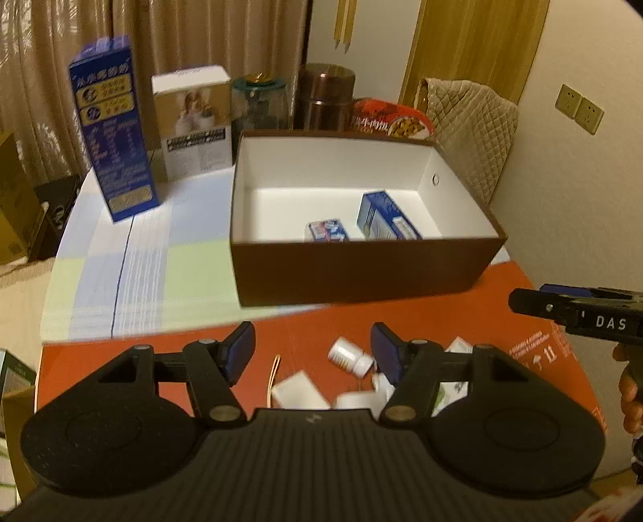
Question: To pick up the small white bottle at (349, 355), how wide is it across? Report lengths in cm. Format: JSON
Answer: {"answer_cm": 3.0}

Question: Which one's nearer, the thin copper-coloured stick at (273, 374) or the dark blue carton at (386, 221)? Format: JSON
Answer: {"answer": "thin copper-coloured stick"}

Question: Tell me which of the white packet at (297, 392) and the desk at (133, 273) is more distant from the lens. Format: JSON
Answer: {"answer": "desk"}

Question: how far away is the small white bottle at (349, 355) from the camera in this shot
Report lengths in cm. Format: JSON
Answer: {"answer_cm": 31.4}

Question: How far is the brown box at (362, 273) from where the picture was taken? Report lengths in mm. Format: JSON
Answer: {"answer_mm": 338}

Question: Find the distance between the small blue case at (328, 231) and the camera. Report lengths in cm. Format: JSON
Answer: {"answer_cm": 42.3}

